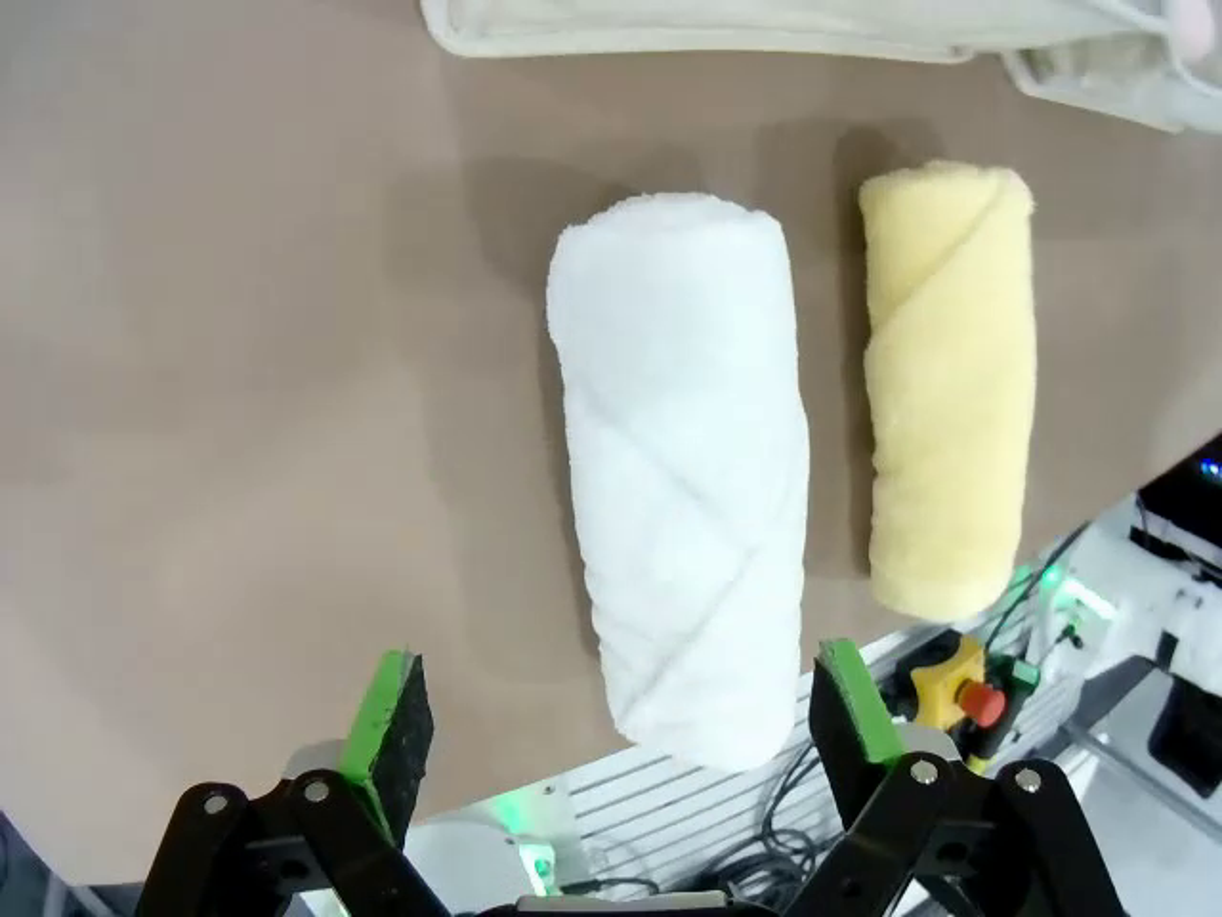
Prompt: How wide is the white towel at column 688, row 480 from the gripper's point of view?
Response: 3.3 inches

Prompt: For the pale yellow towel at column 949, row 381 and the white towel at column 688, row 480, which is farther from the camera?
Response: The pale yellow towel is farther.

Prompt: The white towel at column 688, row 480 from the pale yellow towel at column 949, row 381, distance?
Response: ~5.5 inches

